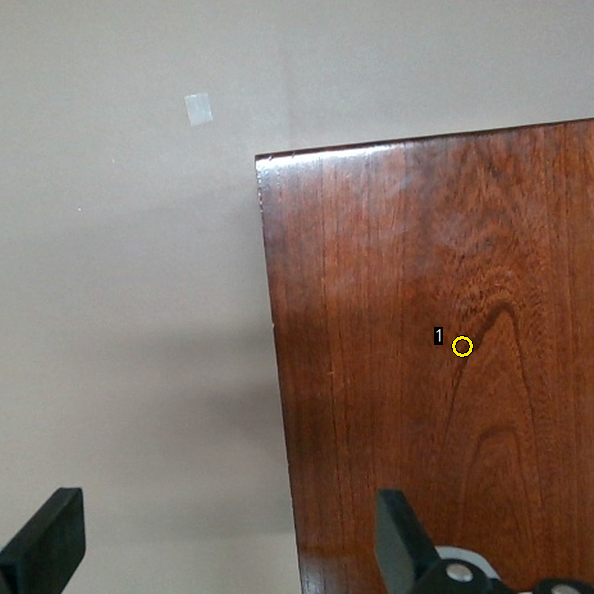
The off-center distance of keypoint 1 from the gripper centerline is 0.15 m to the right.
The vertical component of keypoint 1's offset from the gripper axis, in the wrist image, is 0.02 m up.
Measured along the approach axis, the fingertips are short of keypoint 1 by 0.18 m.
